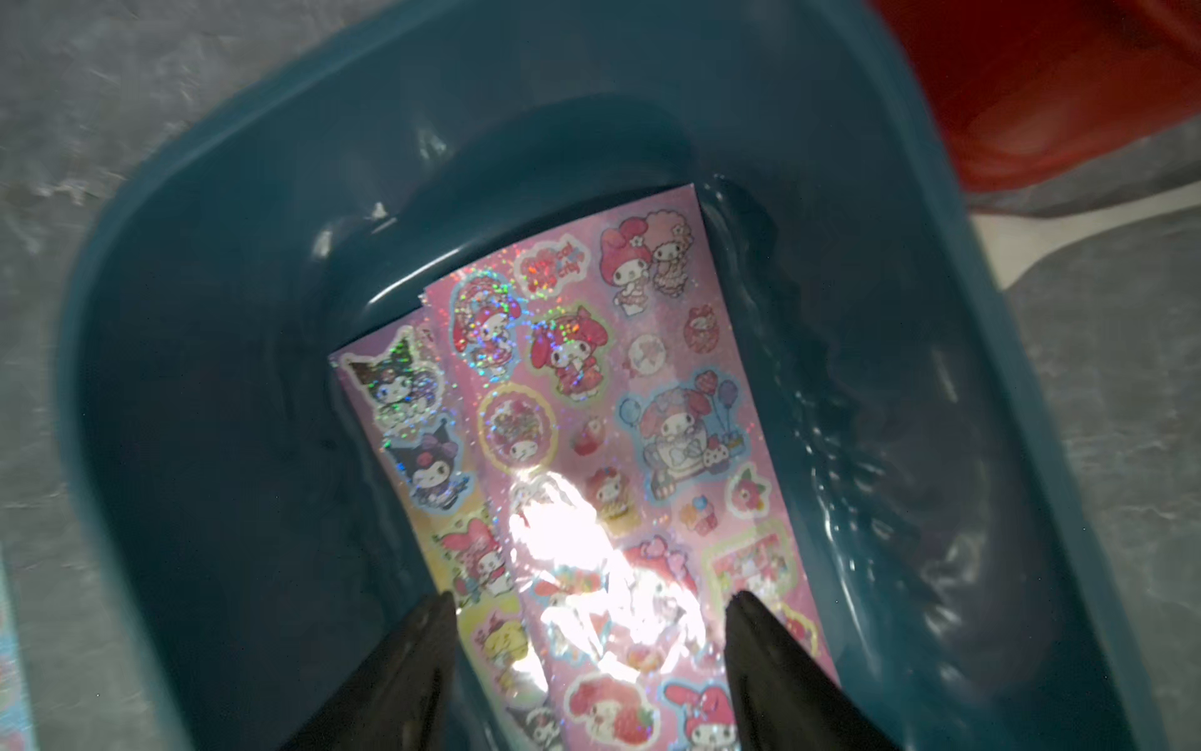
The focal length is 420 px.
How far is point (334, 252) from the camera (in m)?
0.11
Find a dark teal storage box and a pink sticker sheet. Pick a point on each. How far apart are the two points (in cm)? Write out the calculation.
Dark teal storage box: at (498, 118), depth ≈ 9.4 cm
Pink sticker sheet: at (582, 326), depth ≈ 12.5 cm
Gap across the image ≈ 4.4 cm
Depth gap = 12.5 - 9.4 = 3.1 cm
Straight-line distance = √(gap across the image² + depth gap²) = √(4.4² + 3.1²) = 5.4 cm
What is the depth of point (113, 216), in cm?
7.7
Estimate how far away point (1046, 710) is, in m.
0.09
